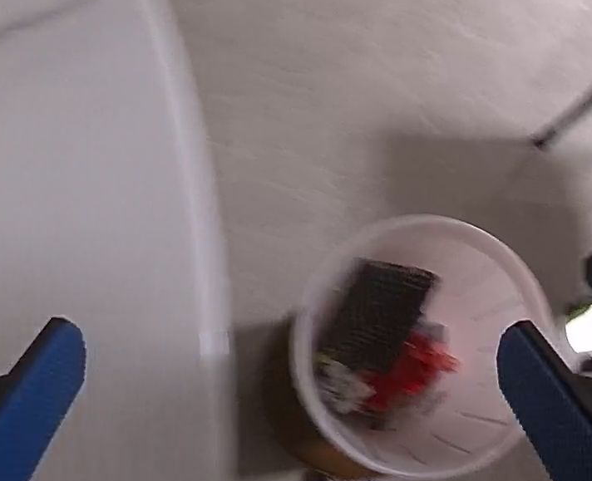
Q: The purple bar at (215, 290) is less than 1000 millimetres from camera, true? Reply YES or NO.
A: No purple bar visible
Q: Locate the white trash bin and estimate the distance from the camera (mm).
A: (491, 265), 513 millimetres
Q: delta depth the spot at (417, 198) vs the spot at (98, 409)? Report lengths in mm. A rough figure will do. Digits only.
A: 879
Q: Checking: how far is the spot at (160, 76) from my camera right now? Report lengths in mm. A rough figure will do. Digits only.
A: 245
